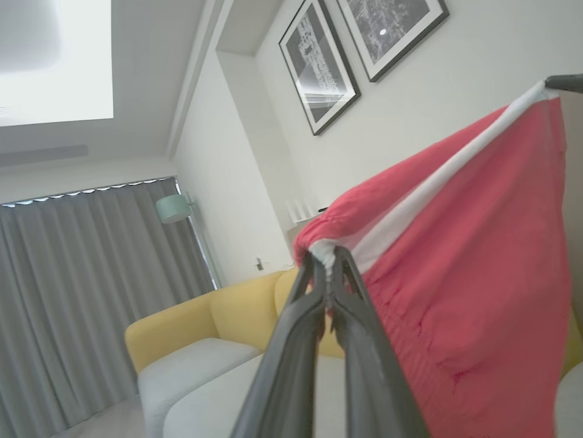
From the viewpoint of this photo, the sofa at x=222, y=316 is 223 cm away.
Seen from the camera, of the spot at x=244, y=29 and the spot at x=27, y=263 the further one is the spot at x=27, y=263.
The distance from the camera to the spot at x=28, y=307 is 271 cm.
